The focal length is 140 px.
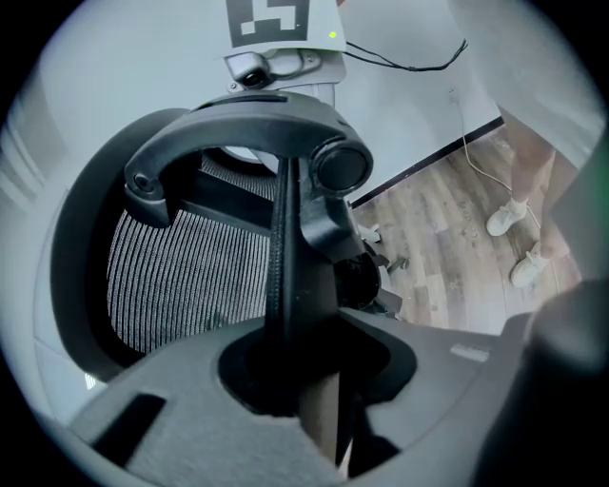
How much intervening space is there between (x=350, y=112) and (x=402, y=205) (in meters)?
0.738

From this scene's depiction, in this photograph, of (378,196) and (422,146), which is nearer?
(422,146)

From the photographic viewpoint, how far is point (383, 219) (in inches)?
42.46

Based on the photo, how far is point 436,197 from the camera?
75.0 centimetres

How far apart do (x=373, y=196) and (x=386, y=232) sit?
0.376 metres

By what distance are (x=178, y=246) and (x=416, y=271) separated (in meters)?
1.125

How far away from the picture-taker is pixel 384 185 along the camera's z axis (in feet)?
3.532

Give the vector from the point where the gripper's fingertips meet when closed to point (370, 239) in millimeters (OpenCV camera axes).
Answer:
(479, -76, 950)

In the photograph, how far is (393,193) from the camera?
103.2 centimetres

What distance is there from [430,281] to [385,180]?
823 millimetres

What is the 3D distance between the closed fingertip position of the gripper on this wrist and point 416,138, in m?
1.126

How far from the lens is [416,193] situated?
2.870 feet

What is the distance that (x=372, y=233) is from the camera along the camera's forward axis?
3.470ft

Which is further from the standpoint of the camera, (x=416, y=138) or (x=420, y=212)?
(x=420, y=212)

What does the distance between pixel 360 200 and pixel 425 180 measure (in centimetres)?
58.5

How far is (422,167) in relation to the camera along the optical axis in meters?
0.834

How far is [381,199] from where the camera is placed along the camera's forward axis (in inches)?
44.44

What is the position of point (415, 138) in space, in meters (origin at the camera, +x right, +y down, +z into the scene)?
(0.681, -0.658, 0.662)

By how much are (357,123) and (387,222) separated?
739 millimetres

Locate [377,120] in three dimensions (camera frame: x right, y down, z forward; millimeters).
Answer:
(405, -711, 638)

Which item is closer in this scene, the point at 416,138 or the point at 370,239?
the point at 416,138

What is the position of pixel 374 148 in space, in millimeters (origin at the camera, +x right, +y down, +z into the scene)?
(451, -632, 821)

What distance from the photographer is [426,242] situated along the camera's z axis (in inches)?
30.63
